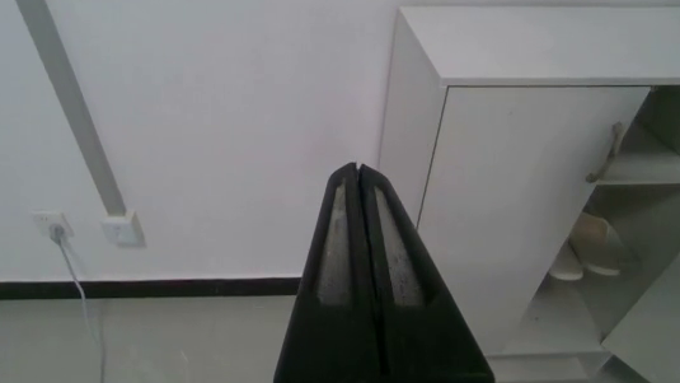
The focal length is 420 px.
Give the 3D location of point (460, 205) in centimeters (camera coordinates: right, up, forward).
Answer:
(15.4, -1.8, 54.3)

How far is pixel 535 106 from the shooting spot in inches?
18.01

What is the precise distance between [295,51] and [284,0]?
0.08 m

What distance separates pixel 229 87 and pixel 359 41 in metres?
0.22

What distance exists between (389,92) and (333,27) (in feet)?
0.45

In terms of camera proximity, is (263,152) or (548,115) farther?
(263,152)

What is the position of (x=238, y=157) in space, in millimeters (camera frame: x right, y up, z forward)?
(-192, 64, 783)

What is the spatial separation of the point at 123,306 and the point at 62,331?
0.14 meters

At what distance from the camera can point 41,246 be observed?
0.90 meters

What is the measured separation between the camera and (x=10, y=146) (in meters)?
0.73

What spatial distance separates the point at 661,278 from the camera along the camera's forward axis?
71.0 cm

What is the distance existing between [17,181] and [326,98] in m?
0.62

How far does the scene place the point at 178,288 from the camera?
1.00 meters

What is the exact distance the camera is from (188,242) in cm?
91.8

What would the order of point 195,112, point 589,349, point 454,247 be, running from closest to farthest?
point 454,247
point 195,112
point 589,349

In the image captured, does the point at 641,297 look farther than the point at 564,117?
Yes

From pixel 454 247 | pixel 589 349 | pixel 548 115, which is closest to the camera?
pixel 548 115

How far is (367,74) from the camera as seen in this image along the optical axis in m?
0.70

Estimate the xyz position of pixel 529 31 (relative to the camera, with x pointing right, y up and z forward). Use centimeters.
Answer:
(24.1, 20.5, 54.4)

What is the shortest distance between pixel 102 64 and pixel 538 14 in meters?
0.66

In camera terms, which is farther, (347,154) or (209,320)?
(209,320)

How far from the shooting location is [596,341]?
2.853 ft

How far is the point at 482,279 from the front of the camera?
2.169ft
